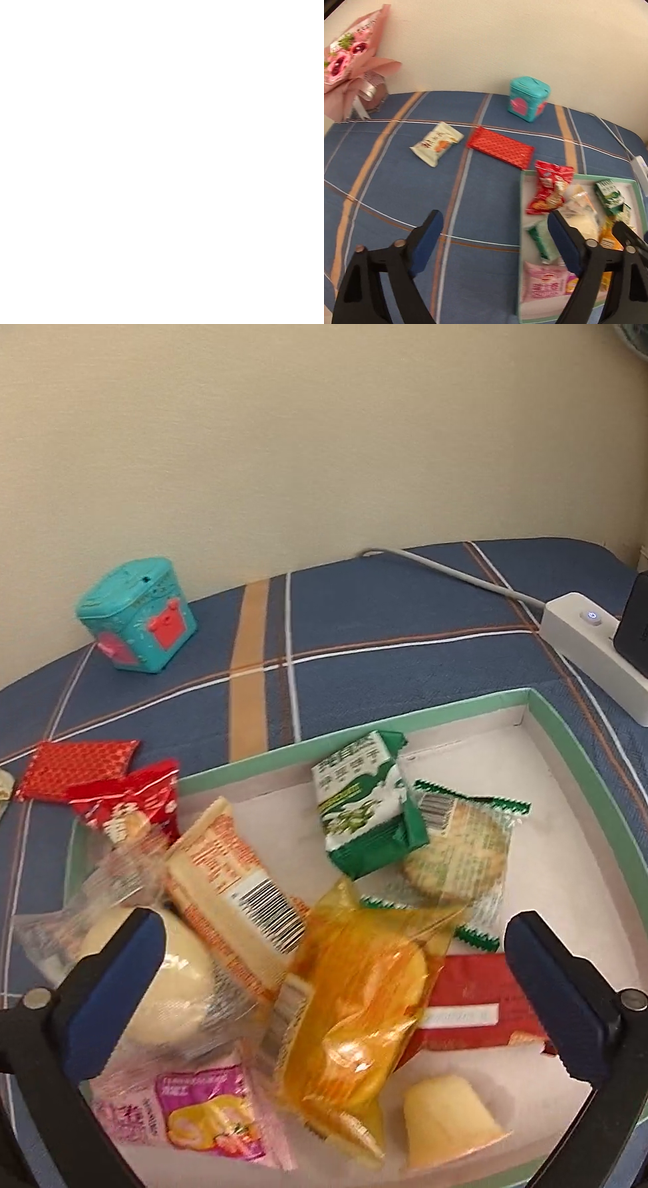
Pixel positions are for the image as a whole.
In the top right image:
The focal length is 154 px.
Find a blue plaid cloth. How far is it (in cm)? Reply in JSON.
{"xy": [395, 179], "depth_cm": 24.4}
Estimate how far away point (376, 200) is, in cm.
21.7
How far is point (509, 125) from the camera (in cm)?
33.1
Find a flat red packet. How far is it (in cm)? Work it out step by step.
Location: (501, 149)
Edges: (470, 135), (531, 159)
Size in pixels = √((531 − 470)² + (159 − 135)²) = 66 px
Real size ≈ 12.3 cm
Distance from the camera = focal length × real size / size in pixels = 154 × 12.3 / 66 = 28.7 cm
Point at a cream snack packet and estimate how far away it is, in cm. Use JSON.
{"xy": [436, 144], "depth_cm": 26.7}
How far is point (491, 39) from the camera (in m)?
0.273
